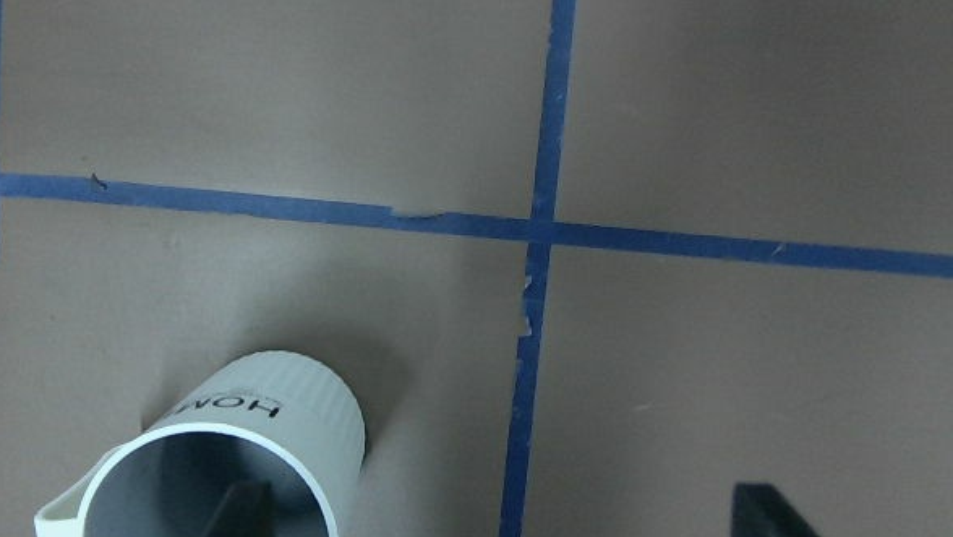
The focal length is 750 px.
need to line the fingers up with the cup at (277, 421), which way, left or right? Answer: Left.
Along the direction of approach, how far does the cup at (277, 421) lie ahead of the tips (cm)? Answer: Approximately 9.1 cm.
